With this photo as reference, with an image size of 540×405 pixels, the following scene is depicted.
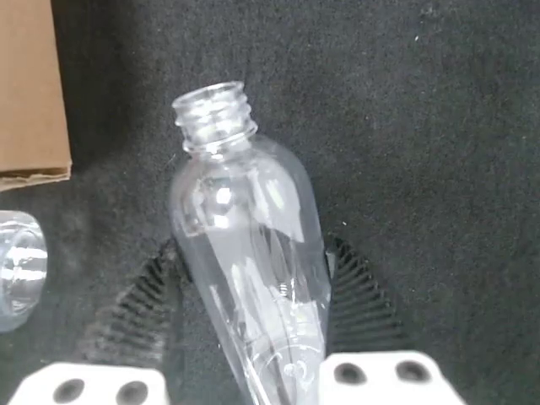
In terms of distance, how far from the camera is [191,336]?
156 millimetres

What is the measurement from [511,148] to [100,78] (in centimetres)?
16.4

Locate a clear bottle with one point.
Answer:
(245, 235)

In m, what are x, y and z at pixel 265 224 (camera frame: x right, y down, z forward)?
(0.000, 0.009, 0.136)

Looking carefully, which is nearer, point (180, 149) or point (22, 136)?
point (22, 136)

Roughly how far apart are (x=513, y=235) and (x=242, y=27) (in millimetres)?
138

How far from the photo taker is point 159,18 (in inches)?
5.74

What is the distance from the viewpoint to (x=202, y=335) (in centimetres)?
15.5

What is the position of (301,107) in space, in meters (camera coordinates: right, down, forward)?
(0.014, -0.036, 0.151)

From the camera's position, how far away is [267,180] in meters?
0.138

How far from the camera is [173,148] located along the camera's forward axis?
5.93 inches

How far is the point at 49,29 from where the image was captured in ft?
0.445

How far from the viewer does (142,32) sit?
0.146 metres

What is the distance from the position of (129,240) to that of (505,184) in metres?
0.154

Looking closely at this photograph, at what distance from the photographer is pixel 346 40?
14.8 cm

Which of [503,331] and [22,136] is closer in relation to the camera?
[22,136]

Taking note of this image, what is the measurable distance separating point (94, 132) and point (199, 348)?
0.096m
